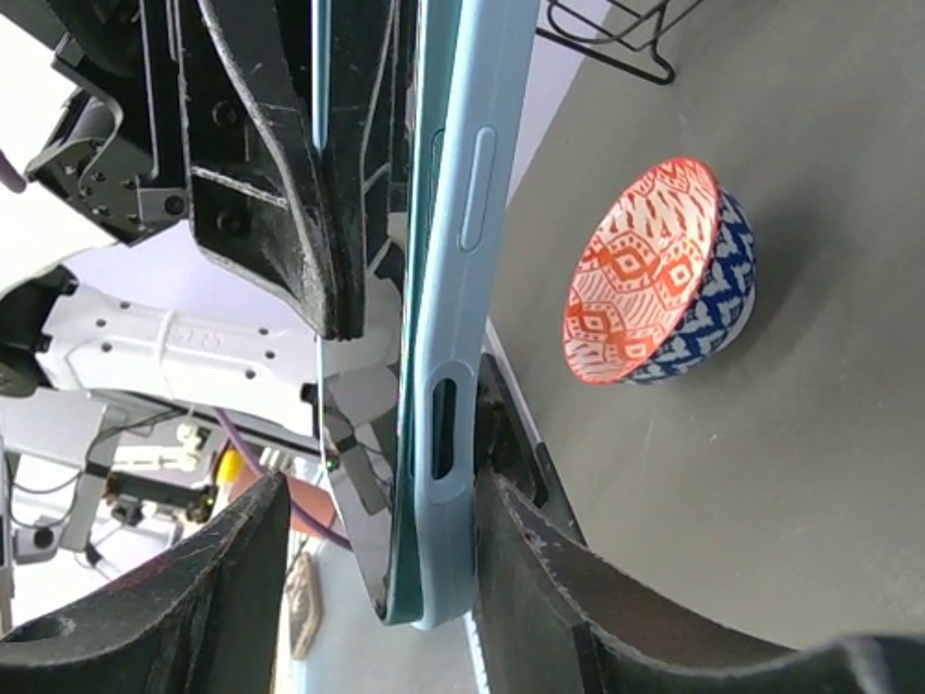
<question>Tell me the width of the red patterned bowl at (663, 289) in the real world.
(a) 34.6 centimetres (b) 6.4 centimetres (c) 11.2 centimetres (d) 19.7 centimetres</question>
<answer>(c)</answer>
